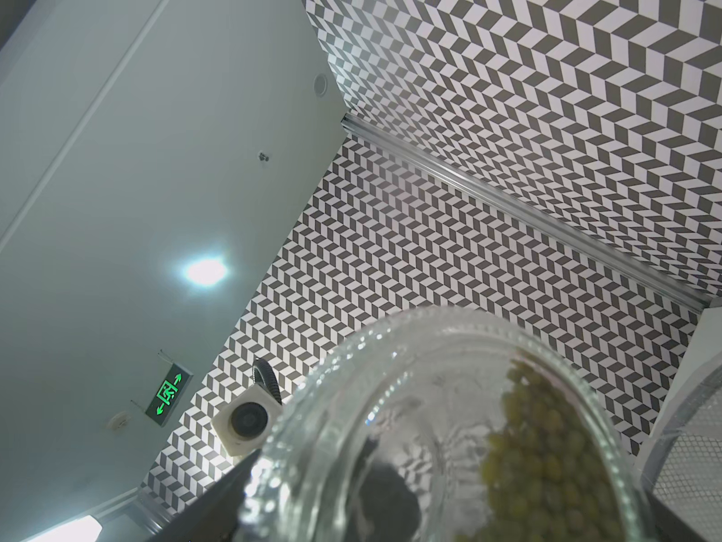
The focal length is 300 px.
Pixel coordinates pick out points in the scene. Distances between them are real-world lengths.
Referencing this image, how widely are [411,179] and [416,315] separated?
2.346 ft

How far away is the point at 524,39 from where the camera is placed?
0.355m

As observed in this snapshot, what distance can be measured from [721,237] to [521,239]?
0.316 m

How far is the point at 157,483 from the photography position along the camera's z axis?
2.646 ft

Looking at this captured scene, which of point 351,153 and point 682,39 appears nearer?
point 682,39

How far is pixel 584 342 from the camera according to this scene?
23.20 inches

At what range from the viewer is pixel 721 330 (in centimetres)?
46.1

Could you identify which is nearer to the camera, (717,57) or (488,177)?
(717,57)

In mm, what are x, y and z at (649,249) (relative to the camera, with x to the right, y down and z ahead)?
(580, -40, 541)

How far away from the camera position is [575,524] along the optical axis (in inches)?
2.24

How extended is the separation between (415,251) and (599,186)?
379mm

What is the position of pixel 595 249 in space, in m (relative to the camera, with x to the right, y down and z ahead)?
(0.513, -0.044, 0.604)

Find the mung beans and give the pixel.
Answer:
(531, 450)

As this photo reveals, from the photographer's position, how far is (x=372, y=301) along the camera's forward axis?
72.6 centimetres

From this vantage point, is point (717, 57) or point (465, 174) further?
point (465, 174)

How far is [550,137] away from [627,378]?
1.584 feet

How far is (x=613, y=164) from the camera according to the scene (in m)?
0.434

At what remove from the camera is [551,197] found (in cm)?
59.8
